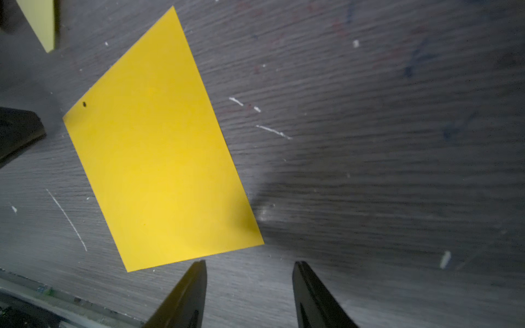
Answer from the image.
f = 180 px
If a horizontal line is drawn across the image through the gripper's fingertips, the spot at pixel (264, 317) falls below it.
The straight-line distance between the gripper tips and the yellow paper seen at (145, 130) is 5in.
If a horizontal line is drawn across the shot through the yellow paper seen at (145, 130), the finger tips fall below it.
